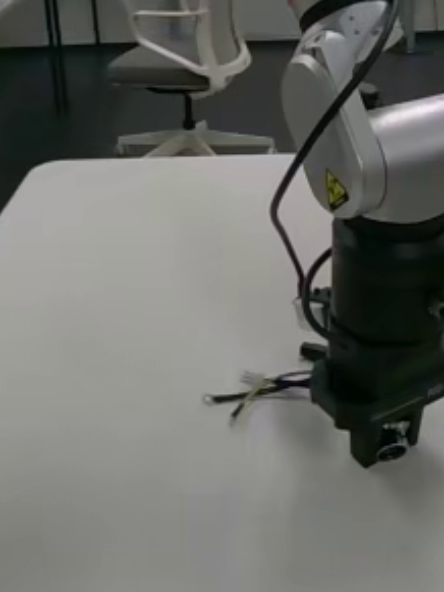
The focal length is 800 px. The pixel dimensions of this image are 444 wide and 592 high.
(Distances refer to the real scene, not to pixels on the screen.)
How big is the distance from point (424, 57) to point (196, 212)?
3936 millimetres

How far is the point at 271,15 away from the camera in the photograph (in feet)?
15.556

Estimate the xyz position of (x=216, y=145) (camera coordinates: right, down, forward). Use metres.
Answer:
(-0.022, -0.624, 3.274)

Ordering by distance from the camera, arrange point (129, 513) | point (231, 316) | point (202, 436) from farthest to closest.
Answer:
point (231, 316)
point (202, 436)
point (129, 513)

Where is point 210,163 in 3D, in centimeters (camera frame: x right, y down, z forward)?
(-1.7, -20.0, 119.9)

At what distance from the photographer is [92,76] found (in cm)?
437.5

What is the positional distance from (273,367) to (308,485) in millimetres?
149

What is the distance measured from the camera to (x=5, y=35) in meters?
4.746

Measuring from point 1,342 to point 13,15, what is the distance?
436.4 cm

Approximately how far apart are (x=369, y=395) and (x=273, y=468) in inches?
4.42

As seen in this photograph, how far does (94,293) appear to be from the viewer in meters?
0.884

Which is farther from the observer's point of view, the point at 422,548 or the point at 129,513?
the point at 129,513

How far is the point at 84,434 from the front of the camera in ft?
2.262

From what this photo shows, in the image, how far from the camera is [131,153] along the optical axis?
3408 mm

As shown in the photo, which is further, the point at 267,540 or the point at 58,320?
the point at 58,320

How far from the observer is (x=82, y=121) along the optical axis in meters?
3.721

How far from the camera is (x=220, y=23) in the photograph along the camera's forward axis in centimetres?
280.2

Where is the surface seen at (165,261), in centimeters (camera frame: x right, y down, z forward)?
(-6.5, -4.2, 94.1)

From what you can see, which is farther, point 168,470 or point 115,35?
point 115,35

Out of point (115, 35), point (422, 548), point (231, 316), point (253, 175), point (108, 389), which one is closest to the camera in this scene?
point (422, 548)

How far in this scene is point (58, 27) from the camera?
4.047 metres

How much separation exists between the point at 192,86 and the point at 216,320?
2.078 meters

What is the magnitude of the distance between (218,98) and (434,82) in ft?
3.873
